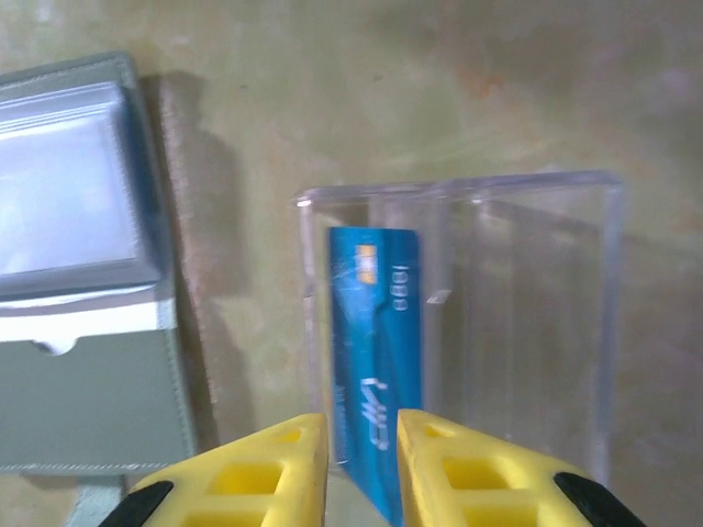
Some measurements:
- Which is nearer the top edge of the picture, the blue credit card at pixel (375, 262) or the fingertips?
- the blue credit card at pixel (375, 262)
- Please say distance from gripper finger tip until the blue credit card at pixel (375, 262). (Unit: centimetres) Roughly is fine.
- 4 centimetres
